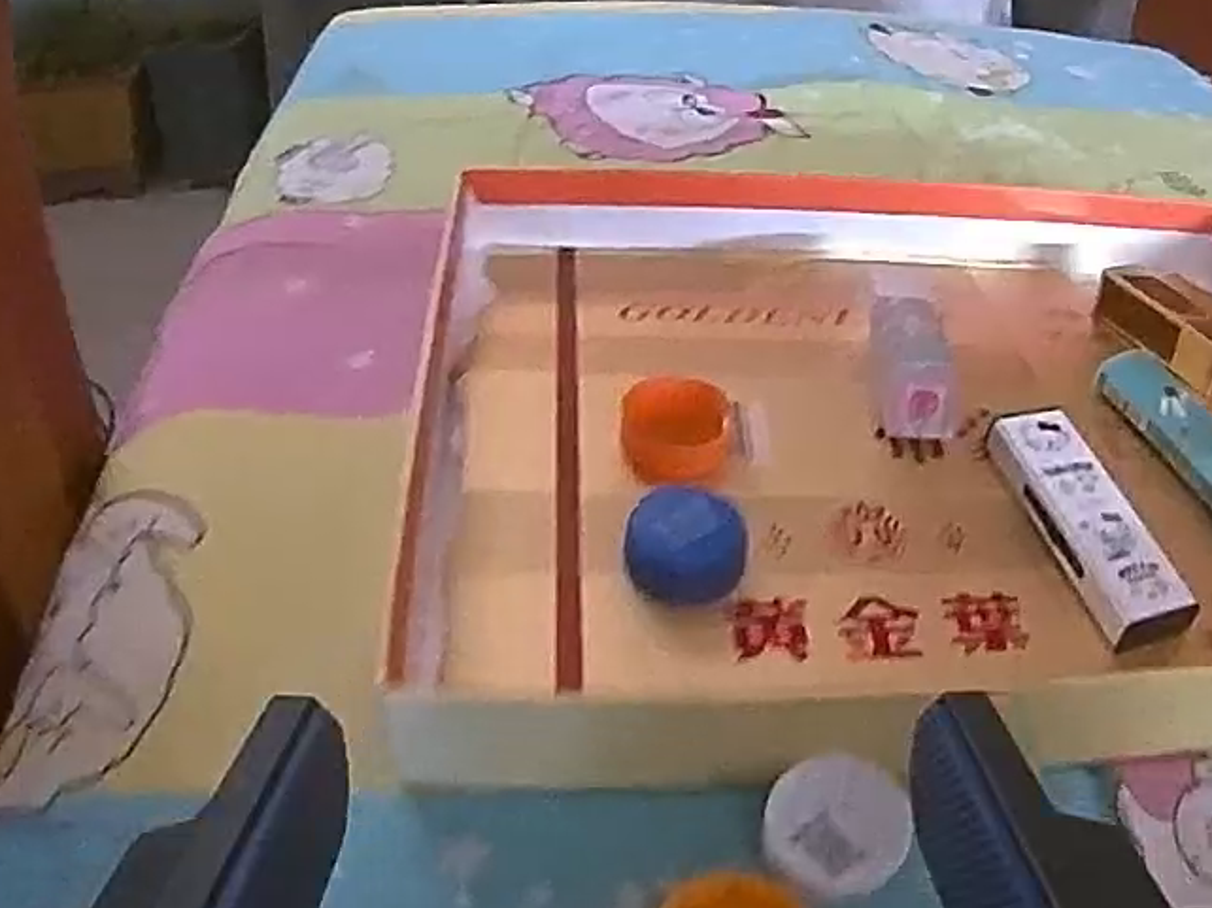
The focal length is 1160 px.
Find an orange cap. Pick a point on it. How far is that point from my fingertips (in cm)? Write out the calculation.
Where the fingertips would meet: pixel (634, 716), depth ≈ 13.1 cm
Orange cap: pixel (674, 423), depth ≈ 31.4 cm
Forward = object depth - fingertip depth = 31.4 - 13.1 = 18.3 cm
Right of the fingertips ≈ 1.1 cm
Down from the fingertips ≈ -3.2 cm
Straight-line distance = sqrt(forward^2 + right^2 + down^2) = sqrt(18.3^2 + 1.1^2 + (-3.2)^2) = 18.6 cm
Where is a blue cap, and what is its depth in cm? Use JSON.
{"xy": [684, 548], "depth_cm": 27.3}
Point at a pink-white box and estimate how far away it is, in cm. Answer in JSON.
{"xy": [910, 367], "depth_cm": 31.2}
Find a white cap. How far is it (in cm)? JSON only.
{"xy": [837, 823], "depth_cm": 22.0}
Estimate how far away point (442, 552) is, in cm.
28.3
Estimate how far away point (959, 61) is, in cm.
62.1
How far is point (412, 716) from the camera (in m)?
0.216
